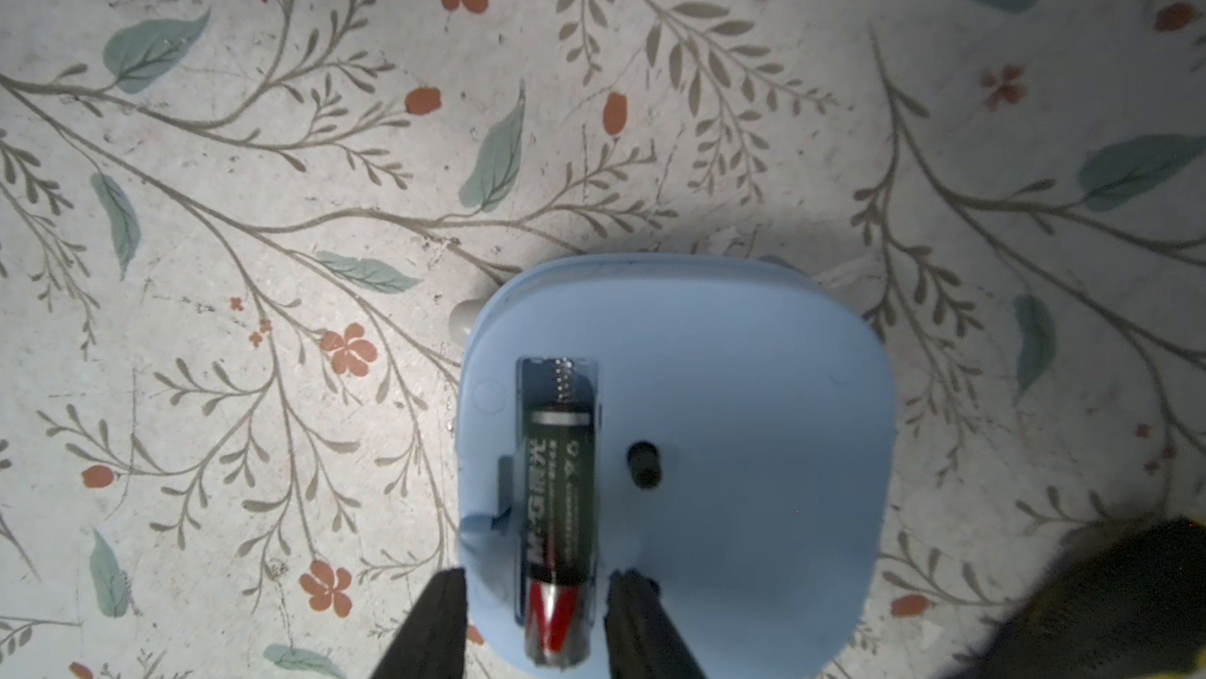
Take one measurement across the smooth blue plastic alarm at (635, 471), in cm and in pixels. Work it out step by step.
True size ≈ 8.8 cm
Edges: (457, 463), (888, 484)
Apparent size = sqrt((888 - 457)^2 + (484 - 463)^2) = 432 px
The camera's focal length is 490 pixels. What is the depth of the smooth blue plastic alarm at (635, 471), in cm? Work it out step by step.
Distance from the camera = focal length * true size / apparent size = 490 * 8.8 / 432 = 10.0 cm
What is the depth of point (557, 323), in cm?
9.5
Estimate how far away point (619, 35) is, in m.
0.12
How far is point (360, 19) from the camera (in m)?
0.12
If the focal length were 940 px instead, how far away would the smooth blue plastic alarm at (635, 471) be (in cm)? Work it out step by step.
Distance from the camera = focal length * true size / apparent size = 940 * 8.8 / 432 = 19.1 cm
